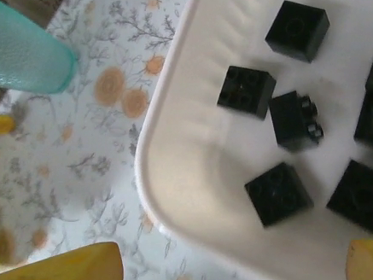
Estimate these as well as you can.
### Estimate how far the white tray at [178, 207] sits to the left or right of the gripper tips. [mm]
Left 33 mm.

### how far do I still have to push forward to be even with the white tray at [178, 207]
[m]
Approx. 0.100 m.

